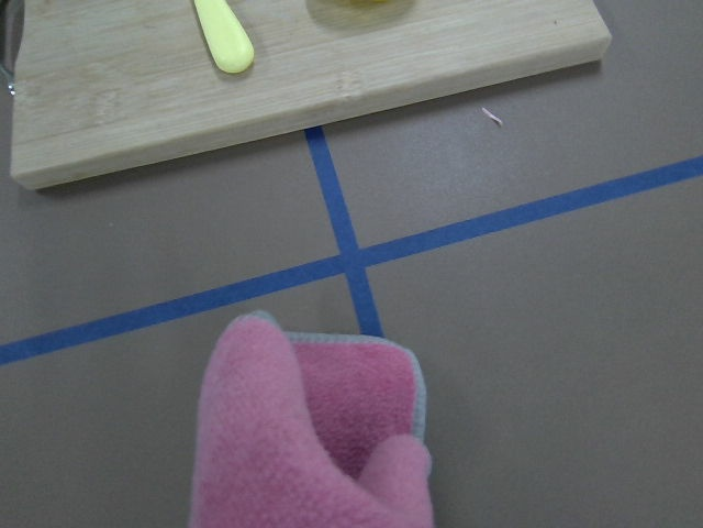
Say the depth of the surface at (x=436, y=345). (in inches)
9.3 inches
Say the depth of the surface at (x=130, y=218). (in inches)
10.7 inches
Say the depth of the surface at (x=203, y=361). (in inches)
9.5 inches
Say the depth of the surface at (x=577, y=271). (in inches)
9.6 inches
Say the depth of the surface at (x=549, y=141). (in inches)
10.6 inches
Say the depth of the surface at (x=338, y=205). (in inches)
10.4 inches
